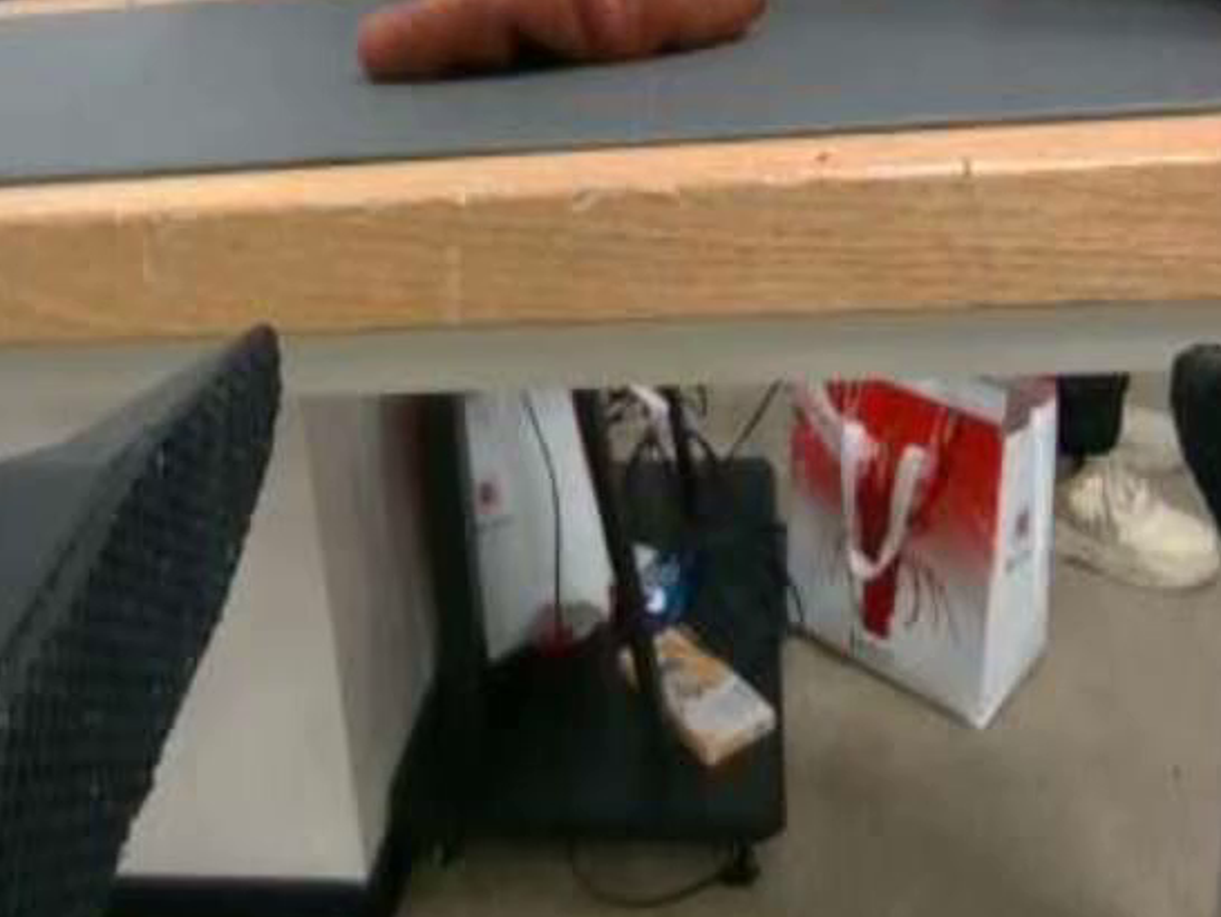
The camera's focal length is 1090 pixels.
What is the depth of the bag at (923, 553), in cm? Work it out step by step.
True size: about 32.3 cm
Opposite edges: (790, 553), (1049, 553)
Size in pixels = 1049 - 790 = 259 px
Distance from the camera = focal length * true size / size in pixels = 1090 * 32.3 / 259 = 135.9 cm
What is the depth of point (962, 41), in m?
0.304
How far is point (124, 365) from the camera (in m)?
0.238
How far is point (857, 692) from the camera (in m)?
1.356
